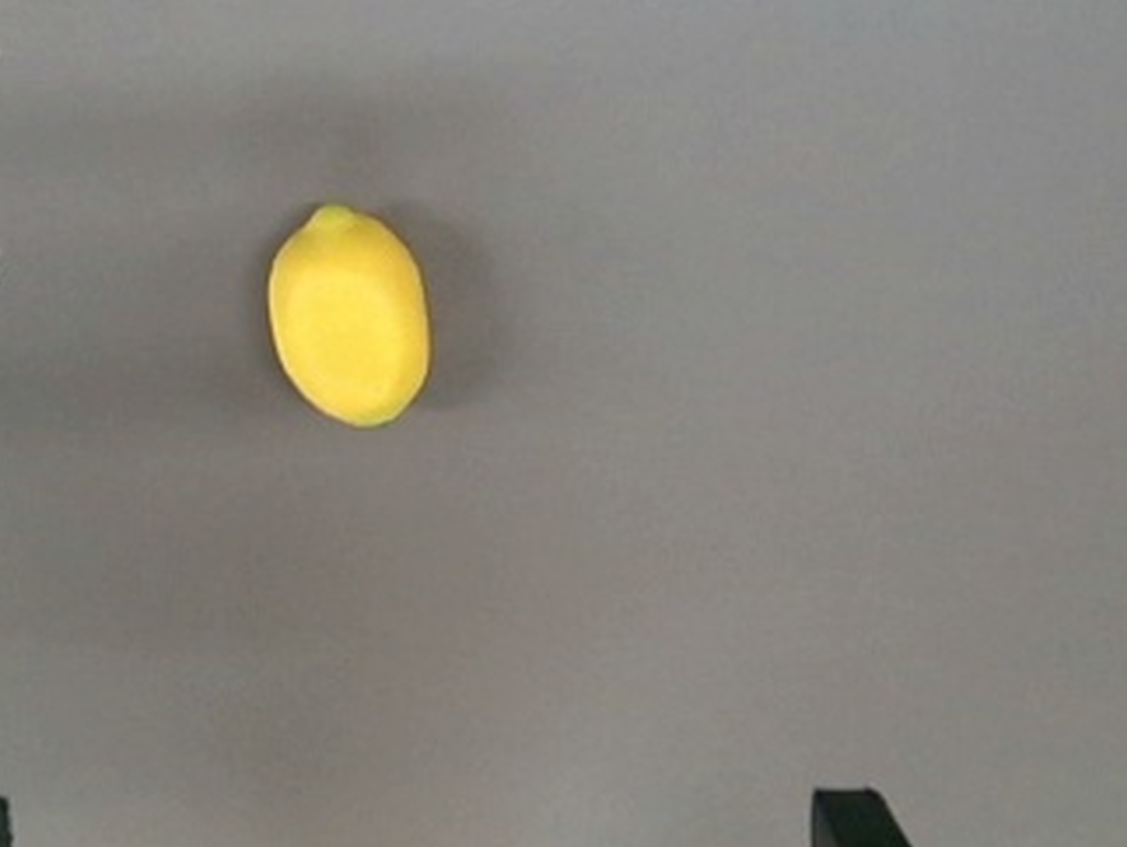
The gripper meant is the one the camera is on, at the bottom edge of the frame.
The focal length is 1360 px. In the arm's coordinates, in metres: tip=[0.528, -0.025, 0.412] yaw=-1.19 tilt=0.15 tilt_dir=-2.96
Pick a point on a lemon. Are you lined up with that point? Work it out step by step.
Lemon: at (348, 316)
Spot straight below the gripper: (495, 203)
Offset right in the picture ≈ -0.056 m
Offset up in the picture ≈ -0.035 m
Picture right, in the arm's axes = (cos(yaw), sin(yaw)) = (cos(-1.19), sin(-1.19)) = (0.372, -0.928)
Picture up, in the arm's axes = (-sin(yaw), cos(yaw)) = (0.928, 0.372)
Move = offset right × picture right + offset up × picture up = -0.056 × (0.372, -0.928) + (-0.035) × (0.928, 0.372) = (-0.053, 0.039) m
Target = tip + move = (0.528, -0.025) + (-0.053, 0.039) = (0.475, 0.014) m
Length of the move = √((-0.053)² + 0.039²) = 0.066 m
Lined up (within 0.02 m)? 0.066 ≥ 0.02, so no
